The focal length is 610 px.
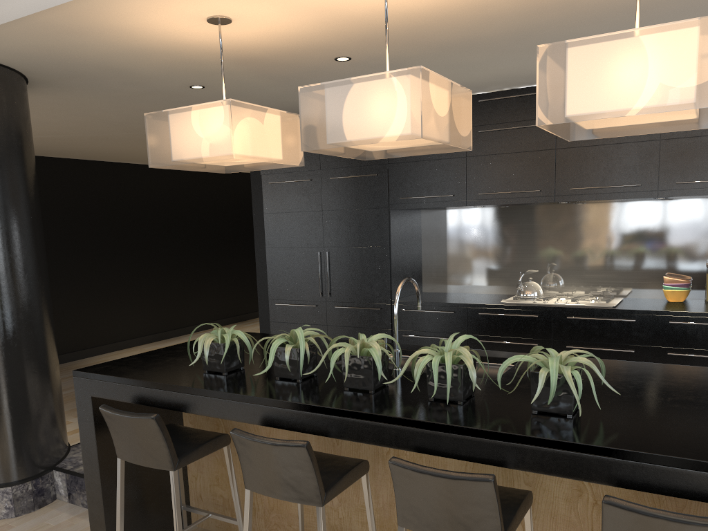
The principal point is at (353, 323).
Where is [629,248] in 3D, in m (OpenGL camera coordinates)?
(2.32, 0.64, -5.14)

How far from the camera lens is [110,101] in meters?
4.72

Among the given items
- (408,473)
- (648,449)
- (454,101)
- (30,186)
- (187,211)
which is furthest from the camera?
(187,211)

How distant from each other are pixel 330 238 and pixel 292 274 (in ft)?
1.90

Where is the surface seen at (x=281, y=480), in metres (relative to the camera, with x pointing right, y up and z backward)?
(-0.28, -0.60, -2.36)

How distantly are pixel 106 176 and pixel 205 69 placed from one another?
218 inches

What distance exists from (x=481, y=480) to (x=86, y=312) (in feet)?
25.8

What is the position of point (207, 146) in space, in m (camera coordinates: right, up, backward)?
(-0.66, 0.80, -2.76)

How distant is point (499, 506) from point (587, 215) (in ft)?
13.1

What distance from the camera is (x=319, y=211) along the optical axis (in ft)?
19.1

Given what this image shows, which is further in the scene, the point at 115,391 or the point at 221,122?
the point at 115,391

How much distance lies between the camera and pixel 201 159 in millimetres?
2790

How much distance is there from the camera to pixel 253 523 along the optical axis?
338cm

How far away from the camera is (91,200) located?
8530mm

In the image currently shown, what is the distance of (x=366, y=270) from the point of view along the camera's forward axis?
5.66m

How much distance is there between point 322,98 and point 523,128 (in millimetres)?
2810

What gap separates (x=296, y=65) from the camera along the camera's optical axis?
384 centimetres

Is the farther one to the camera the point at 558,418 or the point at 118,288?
the point at 118,288

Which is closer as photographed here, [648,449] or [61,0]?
[648,449]

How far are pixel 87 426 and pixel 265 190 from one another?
3589 mm

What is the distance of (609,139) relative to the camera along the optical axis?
4463 millimetres

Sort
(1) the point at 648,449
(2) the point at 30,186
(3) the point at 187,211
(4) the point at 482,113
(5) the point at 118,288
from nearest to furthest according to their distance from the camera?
(1) the point at 648,449 < (2) the point at 30,186 < (4) the point at 482,113 < (5) the point at 118,288 < (3) the point at 187,211

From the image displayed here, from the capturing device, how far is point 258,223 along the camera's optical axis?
6.22 meters
